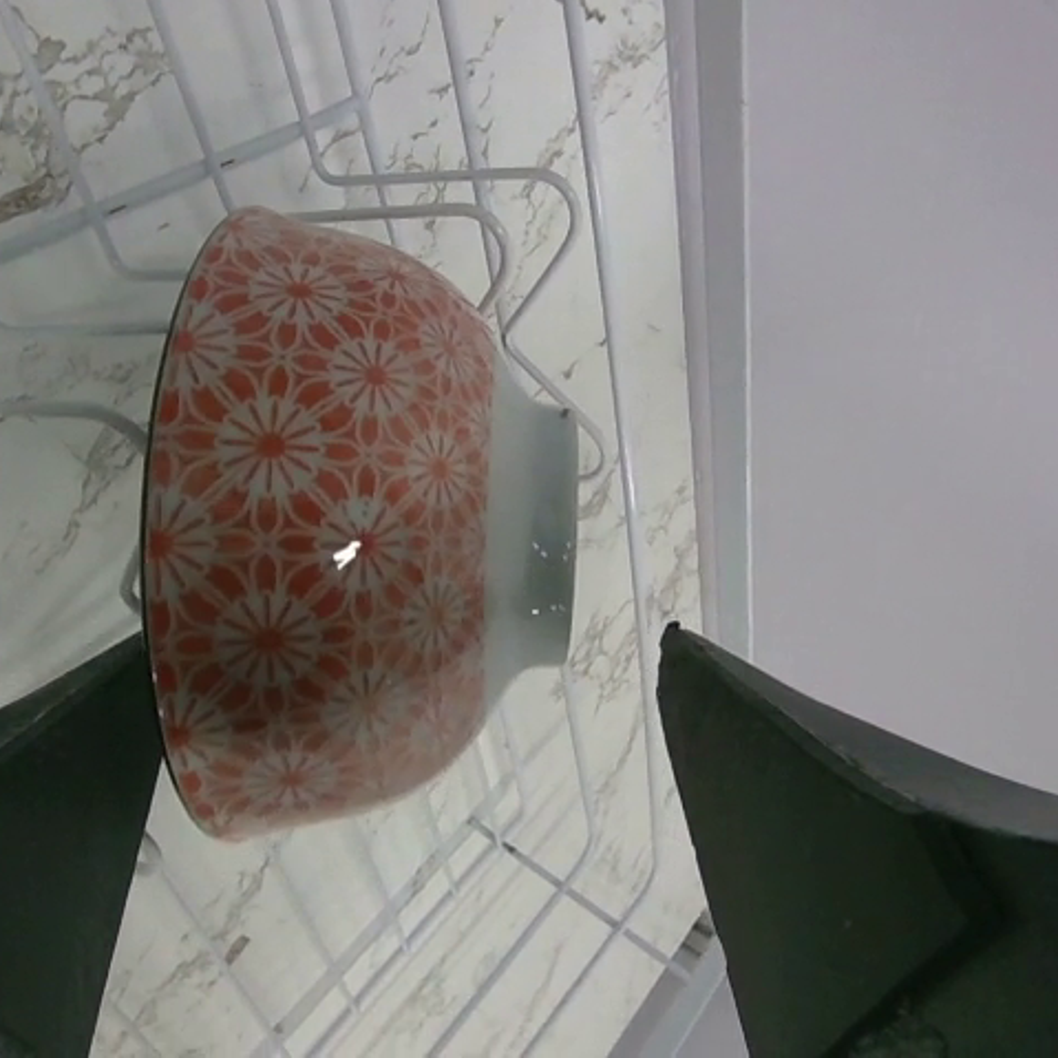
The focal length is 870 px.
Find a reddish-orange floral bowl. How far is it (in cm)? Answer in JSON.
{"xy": [361, 517], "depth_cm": 11.7}
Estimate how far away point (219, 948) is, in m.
0.299
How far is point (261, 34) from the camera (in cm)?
21.9
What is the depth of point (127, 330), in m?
0.212
